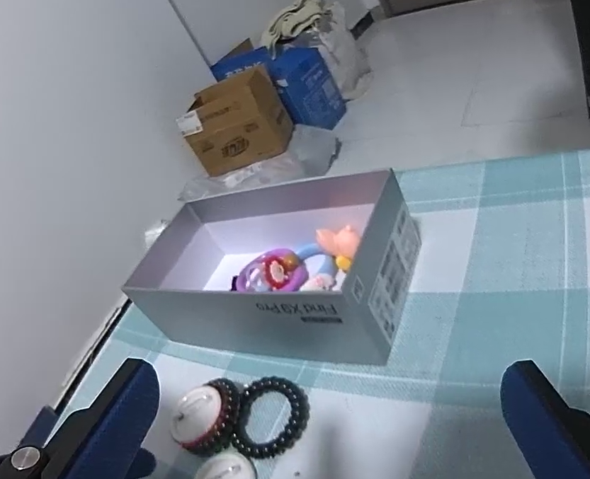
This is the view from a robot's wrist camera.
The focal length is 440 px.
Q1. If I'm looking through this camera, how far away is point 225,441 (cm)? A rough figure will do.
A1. Approx. 23 cm.

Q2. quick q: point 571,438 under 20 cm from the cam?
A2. Yes.

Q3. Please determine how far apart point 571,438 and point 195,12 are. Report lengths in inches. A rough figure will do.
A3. Approx. 61 in.

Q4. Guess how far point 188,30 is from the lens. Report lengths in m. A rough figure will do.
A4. Approx. 1.30 m.

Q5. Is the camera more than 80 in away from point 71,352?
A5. No.

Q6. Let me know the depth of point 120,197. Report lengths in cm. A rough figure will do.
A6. Approx. 113 cm.

